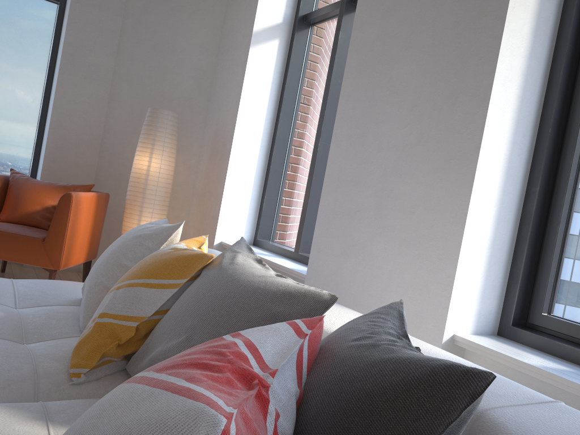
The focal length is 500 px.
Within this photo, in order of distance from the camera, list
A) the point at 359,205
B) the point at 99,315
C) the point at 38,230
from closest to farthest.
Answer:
the point at 99,315, the point at 359,205, the point at 38,230

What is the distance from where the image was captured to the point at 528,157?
2.13 meters

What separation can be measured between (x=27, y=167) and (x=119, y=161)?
95 centimetres

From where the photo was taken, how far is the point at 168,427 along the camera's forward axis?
434mm

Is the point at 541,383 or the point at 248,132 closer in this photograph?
the point at 541,383

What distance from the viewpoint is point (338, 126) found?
2764 millimetres

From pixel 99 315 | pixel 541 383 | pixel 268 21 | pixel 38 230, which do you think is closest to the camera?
pixel 99 315

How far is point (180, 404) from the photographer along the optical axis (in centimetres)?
45

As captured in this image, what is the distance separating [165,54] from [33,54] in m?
1.30

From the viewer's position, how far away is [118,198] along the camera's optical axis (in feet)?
15.2

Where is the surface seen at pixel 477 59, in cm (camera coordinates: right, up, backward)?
(76, 64, -204)

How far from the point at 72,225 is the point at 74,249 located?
0.20 m

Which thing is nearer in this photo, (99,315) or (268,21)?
(99,315)

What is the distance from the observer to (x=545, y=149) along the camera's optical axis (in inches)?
82.6

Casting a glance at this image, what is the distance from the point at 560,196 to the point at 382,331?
1625 mm

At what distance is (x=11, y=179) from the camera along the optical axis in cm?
387

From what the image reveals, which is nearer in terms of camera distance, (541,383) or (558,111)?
(541,383)

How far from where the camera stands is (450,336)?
2.00 metres

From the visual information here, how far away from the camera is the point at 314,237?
281 cm

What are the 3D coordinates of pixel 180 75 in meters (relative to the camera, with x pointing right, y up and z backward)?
(-0.98, 1.27, -4.51)

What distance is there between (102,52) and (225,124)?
4.94 feet

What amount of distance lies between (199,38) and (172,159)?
1191mm

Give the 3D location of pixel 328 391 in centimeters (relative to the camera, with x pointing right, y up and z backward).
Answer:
(5, -24, -69)
